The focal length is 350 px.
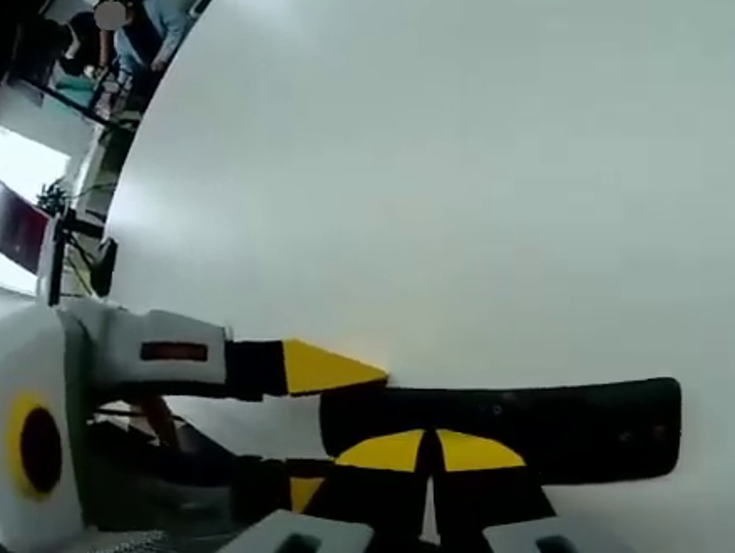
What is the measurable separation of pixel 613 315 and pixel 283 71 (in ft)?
1.057

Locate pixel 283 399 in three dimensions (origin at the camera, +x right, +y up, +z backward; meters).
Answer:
(-0.051, -0.071, -0.197)

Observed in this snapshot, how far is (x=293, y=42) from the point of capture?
0.294 metres

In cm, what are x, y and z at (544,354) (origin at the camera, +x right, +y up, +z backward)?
(6.7, -3.1, -12.2)

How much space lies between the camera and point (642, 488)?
0.282 ft

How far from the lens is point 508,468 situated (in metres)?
0.080

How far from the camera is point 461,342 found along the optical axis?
14.3 cm

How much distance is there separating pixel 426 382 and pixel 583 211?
0.326 feet

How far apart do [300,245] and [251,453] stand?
5.49 inches

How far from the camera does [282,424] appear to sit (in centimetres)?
19.4

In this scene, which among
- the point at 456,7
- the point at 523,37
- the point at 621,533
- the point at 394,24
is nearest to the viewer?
the point at 621,533

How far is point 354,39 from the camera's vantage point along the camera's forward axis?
0.236m

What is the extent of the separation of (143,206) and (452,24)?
0.471m

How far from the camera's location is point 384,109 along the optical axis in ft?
0.646

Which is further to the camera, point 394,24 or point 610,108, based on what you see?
point 394,24

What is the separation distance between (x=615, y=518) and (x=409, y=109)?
227 mm

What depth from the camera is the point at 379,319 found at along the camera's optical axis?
16.9cm

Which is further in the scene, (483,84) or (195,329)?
(483,84)

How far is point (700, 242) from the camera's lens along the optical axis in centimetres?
9.1

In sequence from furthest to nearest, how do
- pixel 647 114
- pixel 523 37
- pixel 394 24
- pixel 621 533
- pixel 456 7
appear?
pixel 394 24, pixel 456 7, pixel 523 37, pixel 647 114, pixel 621 533

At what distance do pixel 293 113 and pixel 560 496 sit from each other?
29.2 cm

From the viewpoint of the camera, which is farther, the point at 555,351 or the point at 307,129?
the point at 307,129

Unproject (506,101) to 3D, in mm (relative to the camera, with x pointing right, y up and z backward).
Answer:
(66, 89, -152)
